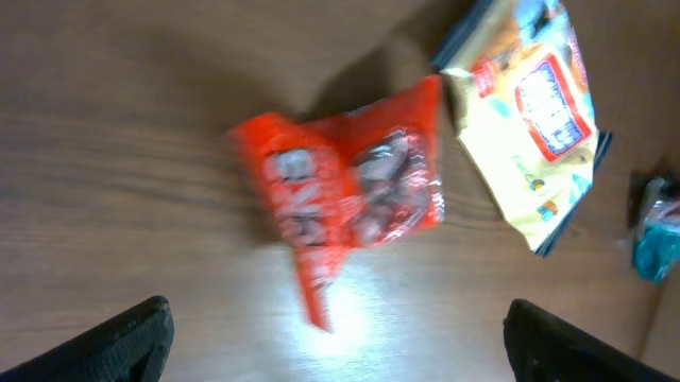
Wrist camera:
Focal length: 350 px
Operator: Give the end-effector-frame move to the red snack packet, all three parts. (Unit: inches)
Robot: 0 to the right, 0 up, 4 forward
